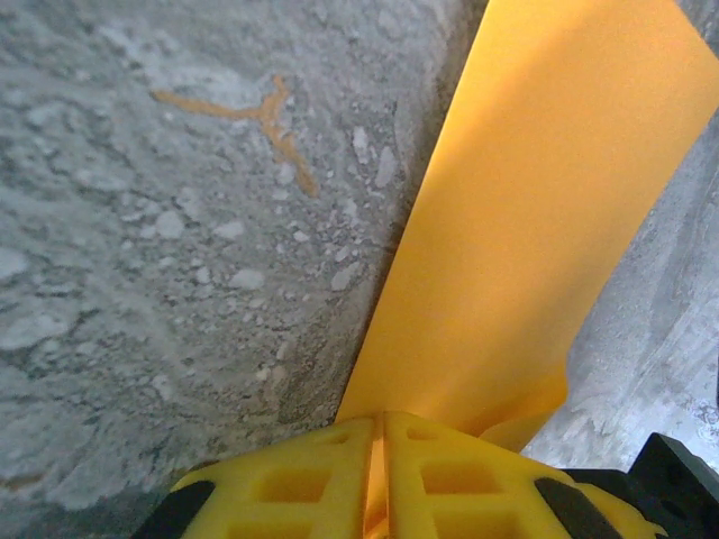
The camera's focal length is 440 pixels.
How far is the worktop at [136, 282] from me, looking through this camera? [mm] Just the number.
47
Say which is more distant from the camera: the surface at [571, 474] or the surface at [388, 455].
surface at [571, 474]
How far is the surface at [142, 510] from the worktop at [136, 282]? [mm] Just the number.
38
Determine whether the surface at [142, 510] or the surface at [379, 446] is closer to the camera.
surface at [142, 510]
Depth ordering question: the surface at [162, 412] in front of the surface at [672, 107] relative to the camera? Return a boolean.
True
